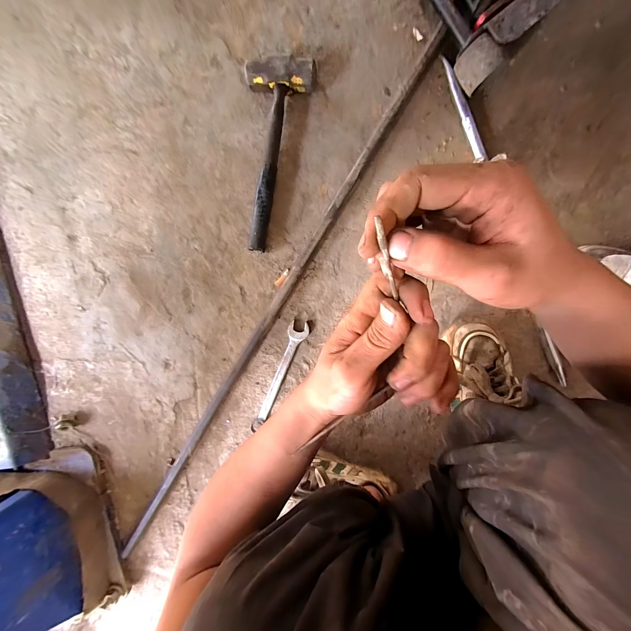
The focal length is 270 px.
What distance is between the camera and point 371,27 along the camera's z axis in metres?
0.452

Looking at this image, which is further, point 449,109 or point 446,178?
point 449,109

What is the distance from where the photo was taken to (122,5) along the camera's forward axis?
19.88 inches

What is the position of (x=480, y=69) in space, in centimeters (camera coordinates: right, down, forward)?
(24.1, -36.0, 39.0)

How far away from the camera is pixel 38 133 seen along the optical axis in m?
0.558

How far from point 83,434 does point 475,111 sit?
0.989 metres

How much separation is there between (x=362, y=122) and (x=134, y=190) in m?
0.456

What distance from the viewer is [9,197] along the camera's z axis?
0.575 metres

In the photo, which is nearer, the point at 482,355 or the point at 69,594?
the point at 482,355

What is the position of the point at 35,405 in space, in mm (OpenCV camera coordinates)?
(-610, 196, 582)

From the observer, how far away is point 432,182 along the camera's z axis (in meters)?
0.133

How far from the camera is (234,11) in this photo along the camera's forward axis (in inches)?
18.81

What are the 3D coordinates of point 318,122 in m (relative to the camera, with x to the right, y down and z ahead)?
(0.006, -0.345, 0.478)

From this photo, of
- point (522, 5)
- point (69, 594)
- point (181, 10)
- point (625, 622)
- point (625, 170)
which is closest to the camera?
point (625, 622)

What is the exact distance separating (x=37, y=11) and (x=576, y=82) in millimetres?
1011

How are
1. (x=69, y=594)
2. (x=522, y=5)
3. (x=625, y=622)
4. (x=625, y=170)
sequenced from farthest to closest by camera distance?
1. (x=69, y=594)
2. (x=625, y=170)
3. (x=522, y=5)
4. (x=625, y=622)

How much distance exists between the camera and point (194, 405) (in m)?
0.566

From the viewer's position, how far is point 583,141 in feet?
1.408

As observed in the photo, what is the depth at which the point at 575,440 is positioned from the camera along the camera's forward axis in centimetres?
12.2

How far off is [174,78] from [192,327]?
1.551 ft

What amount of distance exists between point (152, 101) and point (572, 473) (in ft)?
2.467

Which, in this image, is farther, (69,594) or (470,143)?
(69,594)

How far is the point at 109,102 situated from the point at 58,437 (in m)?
0.708
